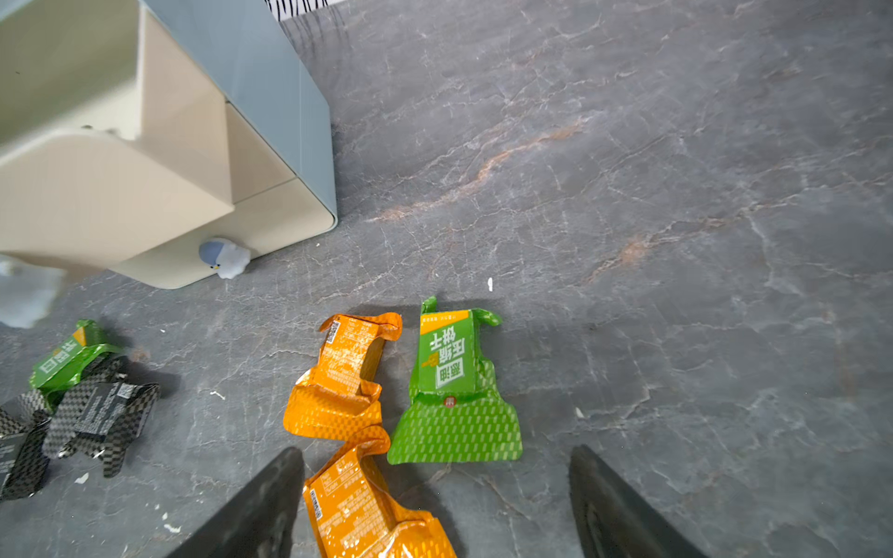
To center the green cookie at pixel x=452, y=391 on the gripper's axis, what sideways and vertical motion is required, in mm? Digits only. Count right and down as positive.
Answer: [7, 36]
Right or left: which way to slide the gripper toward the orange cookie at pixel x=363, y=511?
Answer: left
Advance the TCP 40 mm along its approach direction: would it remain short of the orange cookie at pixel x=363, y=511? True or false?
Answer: false
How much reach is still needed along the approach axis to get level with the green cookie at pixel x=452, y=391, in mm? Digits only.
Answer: 61
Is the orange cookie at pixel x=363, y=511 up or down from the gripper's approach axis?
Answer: down
